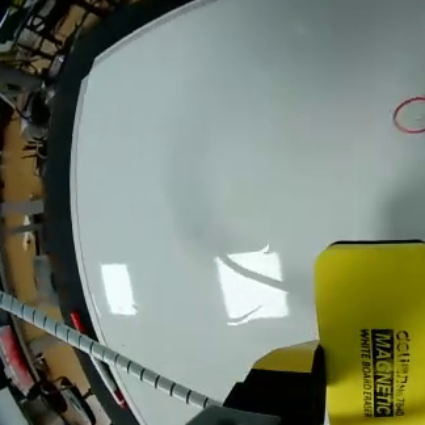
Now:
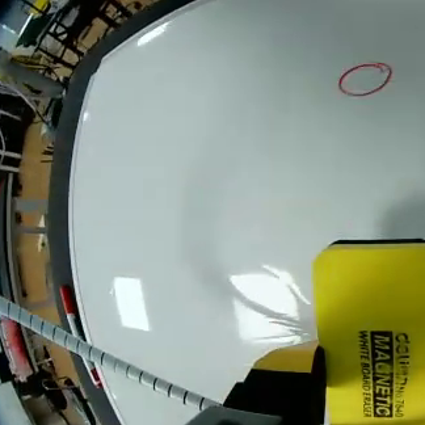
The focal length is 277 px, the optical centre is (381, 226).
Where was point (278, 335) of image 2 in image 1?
hidden
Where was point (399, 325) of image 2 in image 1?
moved
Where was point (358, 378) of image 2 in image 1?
moved
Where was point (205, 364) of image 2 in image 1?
hidden
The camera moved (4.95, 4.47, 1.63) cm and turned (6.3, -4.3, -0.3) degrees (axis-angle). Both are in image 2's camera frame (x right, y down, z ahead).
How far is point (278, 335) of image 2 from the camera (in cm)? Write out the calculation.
Same point in image 1: hidden, so can't triangulate
Depth ≈ 17.0 cm
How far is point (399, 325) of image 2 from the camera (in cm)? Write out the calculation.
Same point in image 1: it moved, so can't triangulate
Depth ≈ 9.1 cm
